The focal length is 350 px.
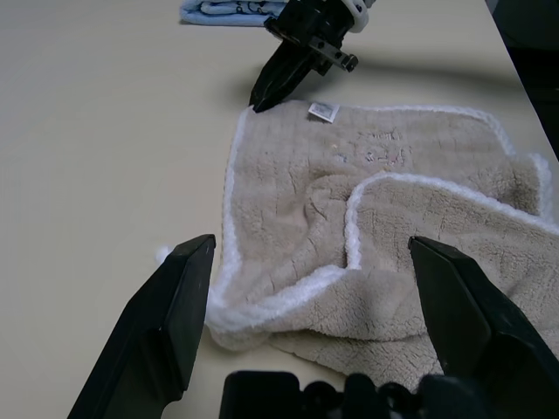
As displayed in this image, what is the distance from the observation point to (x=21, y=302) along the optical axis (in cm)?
21.0

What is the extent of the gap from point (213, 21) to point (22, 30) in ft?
0.86

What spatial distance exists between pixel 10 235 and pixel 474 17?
0.62 meters

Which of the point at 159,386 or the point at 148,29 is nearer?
the point at 159,386

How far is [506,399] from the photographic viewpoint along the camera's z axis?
2.87 inches

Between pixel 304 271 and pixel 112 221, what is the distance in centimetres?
14.4

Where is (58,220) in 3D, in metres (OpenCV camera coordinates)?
(-0.163, 0.004, 0.251)

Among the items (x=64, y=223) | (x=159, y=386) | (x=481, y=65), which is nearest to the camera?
(x=159, y=386)

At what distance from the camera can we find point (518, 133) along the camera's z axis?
320 mm

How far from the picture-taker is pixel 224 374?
0.595ft

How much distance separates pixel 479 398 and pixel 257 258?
17.2cm

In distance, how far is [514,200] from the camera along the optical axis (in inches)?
10.49

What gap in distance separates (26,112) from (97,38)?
17.6cm

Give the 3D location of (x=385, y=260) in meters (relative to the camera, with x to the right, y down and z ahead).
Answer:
(0.070, 0.031, 0.230)

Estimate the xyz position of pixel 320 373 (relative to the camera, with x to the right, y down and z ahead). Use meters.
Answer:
(0.022, 0.086, 0.186)

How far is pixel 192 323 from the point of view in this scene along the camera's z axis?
3.69 inches

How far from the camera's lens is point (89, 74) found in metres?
0.39

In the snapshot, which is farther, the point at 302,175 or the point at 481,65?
the point at 481,65

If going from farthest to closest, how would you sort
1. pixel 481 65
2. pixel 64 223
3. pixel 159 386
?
1. pixel 481 65
2. pixel 64 223
3. pixel 159 386

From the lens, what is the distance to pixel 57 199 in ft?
0.87

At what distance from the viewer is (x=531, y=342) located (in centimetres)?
7.0

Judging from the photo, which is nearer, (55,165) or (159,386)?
(159,386)

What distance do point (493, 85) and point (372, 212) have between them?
250mm
